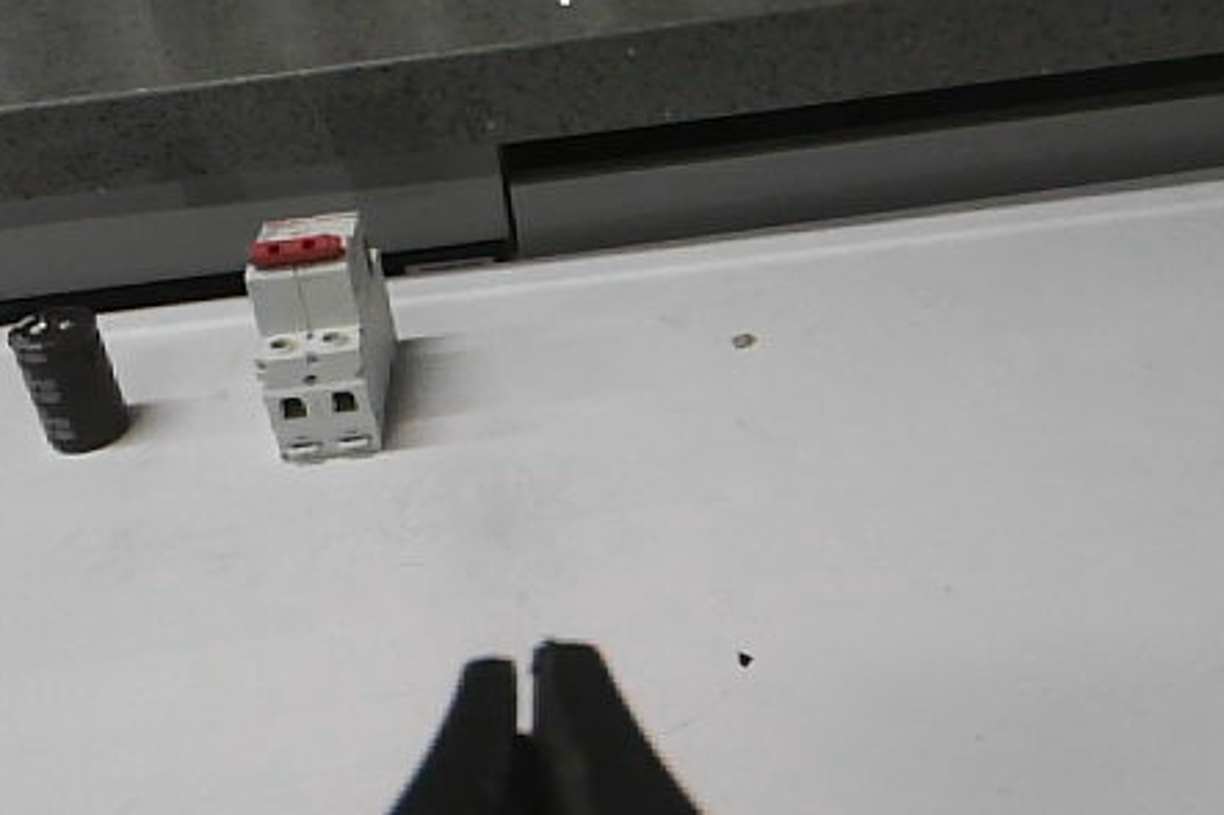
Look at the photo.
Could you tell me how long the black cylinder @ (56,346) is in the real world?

5.3cm.

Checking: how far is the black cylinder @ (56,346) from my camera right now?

47.0cm.

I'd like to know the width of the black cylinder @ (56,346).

2.8cm.

